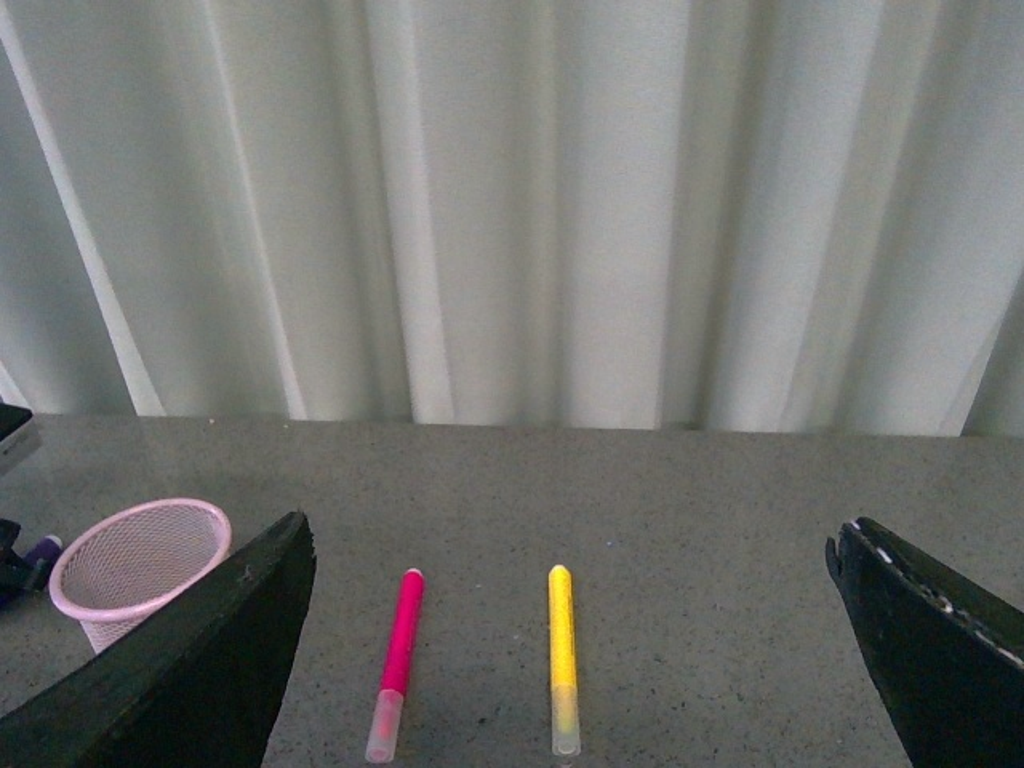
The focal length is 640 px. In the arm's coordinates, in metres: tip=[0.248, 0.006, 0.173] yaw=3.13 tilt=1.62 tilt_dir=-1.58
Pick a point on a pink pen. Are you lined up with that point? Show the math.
Pink pen: at (381, 743)
Spot straight below the gripper: below the picture
Error right in the picture ≈ -0.087 m
Error up in the picture ≈ 0.141 m
Picture right, in the arm's axes = (cos(yaw), sin(yaw)) = (cos(3.13), sin(3.13)) = (-1.000, 0.012)
Picture up, in the arm's axes = (-sin(yaw), cos(yaw)) = (-0.012, -1.000)
Move = error right * picture right + error up * picture up = -0.087 * (-1.000, 0.012) + 0.141 * (-0.012, -1.000) = (0.085, -0.142) m
Target = tip + move = (0.248, 0.006) + (0.085, -0.142) = (0.333, -0.136) m
Length of the move = sqrt(0.085^2 + (-0.142)^2) = 0.165 m
Lined up (within 0.02 m)? 0.165 >= 0.02, so no
